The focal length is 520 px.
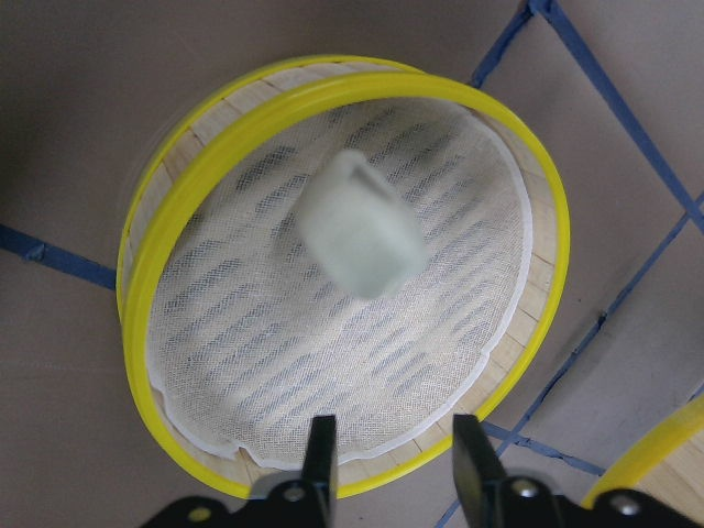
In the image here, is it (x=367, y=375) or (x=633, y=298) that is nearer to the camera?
(x=367, y=375)

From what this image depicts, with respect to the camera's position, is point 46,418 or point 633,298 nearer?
point 46,418

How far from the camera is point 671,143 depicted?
354mm

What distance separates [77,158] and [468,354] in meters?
0.234

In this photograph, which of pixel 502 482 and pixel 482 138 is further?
pixel 482 138

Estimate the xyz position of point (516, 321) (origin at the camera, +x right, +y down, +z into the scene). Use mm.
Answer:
(96, 36, 317)

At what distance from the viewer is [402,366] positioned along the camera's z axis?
30.2cm

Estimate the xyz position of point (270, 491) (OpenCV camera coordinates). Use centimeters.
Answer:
(-2.0, 5.0, 11.3)

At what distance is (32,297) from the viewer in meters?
0.231

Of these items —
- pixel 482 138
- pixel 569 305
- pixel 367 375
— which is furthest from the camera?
pixel 569 305

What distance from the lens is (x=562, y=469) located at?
0.523 m

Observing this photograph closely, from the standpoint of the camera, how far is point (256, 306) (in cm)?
24.7

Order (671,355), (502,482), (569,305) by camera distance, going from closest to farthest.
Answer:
(502,482) → (569,305) → (671,355)

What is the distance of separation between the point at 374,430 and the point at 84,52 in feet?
0.809

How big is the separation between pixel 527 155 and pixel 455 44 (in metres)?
0.065

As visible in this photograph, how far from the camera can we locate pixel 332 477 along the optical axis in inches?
5.08

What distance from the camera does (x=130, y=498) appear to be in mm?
310

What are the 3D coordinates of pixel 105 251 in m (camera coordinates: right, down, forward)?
(-0.117, -0.006, 0.234)

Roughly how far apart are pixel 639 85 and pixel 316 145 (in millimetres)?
221

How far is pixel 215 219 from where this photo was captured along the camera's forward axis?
8.78 inches

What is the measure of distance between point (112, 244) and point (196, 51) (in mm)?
94

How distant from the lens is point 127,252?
22.4 cm

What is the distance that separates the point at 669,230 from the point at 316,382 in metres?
0.310
